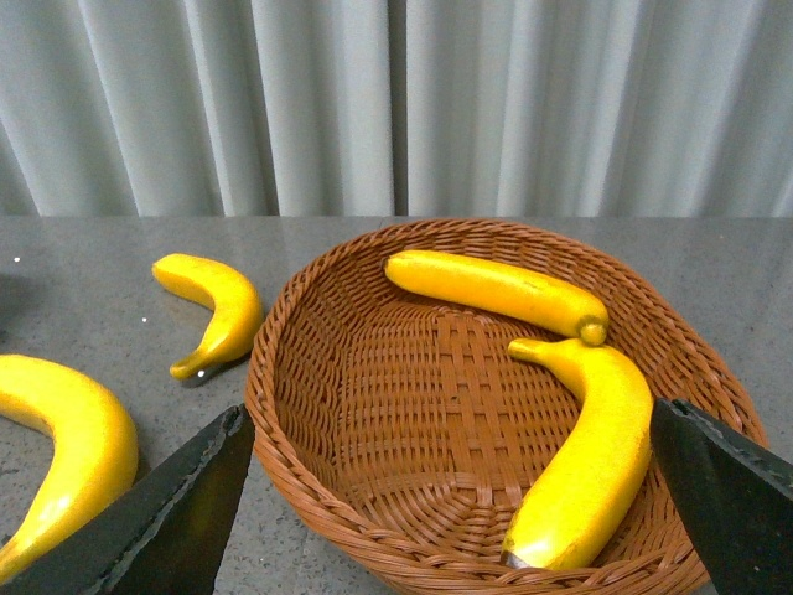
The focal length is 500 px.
I want to know how far the brown woven wicker basket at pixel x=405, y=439 is from the camera. (Unit: cm) -> 29.1
Give me the fingertip distance to the banana at pixel x=47, y=397. (Unit: cm) -> 29.3
Give me the side offset to the brown woven wicker basket, measured from the fingertips. (Unit: cm) Count right as positive. -> -0.3
